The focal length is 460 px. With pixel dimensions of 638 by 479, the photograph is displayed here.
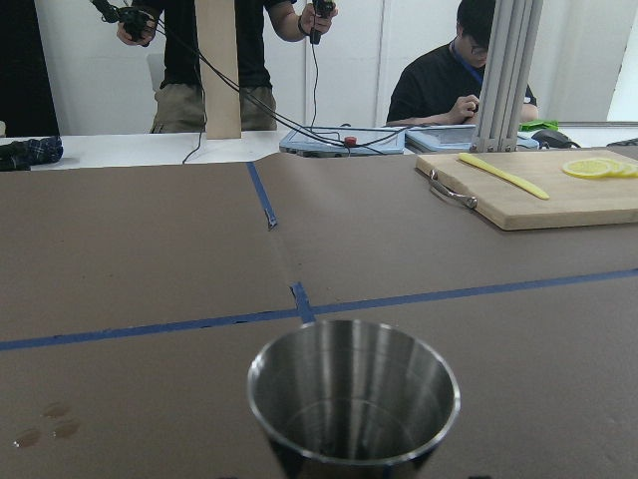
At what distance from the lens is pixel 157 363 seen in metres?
0.285

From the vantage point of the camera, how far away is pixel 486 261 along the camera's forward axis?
1.368 ft

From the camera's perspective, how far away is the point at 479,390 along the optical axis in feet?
0.888

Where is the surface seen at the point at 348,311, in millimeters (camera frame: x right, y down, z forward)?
(21, 51, 342)

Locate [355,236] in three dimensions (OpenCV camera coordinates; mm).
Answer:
(36, -6, 462)

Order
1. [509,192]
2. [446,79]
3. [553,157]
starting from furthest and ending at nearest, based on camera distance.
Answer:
[446,79] → [553,157] → [509,192]

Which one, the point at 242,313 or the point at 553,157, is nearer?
the point at 242,313

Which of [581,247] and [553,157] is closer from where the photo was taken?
[581,247]

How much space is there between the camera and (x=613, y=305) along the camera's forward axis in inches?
14.03

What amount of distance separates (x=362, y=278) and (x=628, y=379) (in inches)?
7.57

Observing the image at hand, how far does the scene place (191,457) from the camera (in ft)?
0.737

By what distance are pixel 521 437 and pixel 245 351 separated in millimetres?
166

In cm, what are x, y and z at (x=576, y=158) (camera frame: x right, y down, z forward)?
(38.2, -12.5, 68.7)

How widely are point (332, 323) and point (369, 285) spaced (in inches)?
9.77

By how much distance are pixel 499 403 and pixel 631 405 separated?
76mm

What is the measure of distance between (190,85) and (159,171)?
976 mm

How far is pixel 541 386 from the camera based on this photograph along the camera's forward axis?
0.900 feet

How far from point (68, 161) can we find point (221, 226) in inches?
29.00

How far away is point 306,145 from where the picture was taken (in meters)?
1.093

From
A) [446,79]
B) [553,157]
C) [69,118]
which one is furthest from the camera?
[69,118]

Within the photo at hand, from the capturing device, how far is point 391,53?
2.558 m

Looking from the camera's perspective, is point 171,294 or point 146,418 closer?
point 146,418

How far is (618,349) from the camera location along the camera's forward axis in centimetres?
30.7
